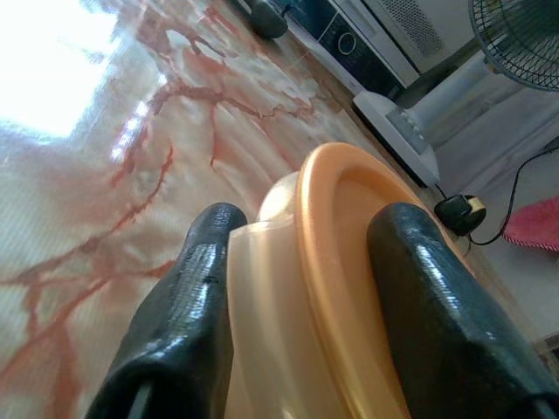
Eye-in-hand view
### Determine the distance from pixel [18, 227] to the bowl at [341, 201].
3.8 inches.

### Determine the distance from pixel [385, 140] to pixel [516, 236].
14.2 inches.

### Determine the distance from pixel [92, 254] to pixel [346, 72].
36.4 inches.

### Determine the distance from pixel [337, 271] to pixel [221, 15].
17.0 inches.

